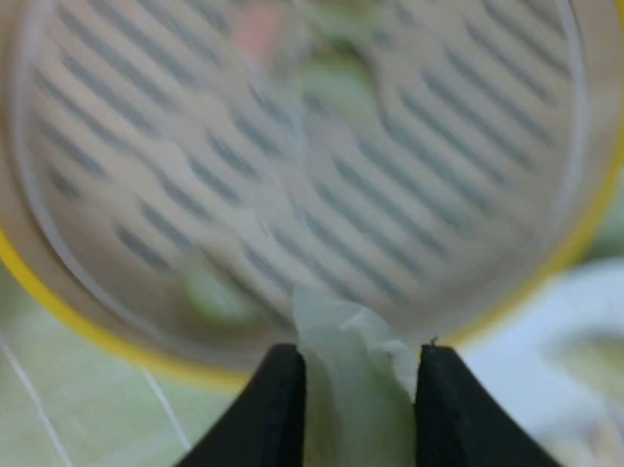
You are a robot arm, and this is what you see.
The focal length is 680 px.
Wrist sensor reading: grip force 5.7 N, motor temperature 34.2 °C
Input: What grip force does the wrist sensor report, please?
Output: The wrist sensor reports a grip force of 5.7 N.
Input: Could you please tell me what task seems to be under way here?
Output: The gripper seems to be moving a soft, pale green item that looks like a dumpling to or from a round slotted tray.
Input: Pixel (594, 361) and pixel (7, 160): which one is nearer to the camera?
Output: pixel (7, 160)
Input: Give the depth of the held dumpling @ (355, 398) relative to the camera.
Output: 11.9 centimetres
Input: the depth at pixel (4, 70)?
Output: 26.7 centimetres
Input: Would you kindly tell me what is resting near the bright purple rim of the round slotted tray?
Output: The rim of the round slotted tray is actually yellow rather than purple, and a blurry pale green item rests inside near it.
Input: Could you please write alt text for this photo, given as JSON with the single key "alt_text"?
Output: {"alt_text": "Blurry view from above of a dark two-fingered gripper with a pale green item between its fingers, by a round slotted tray with a yellow rim."}
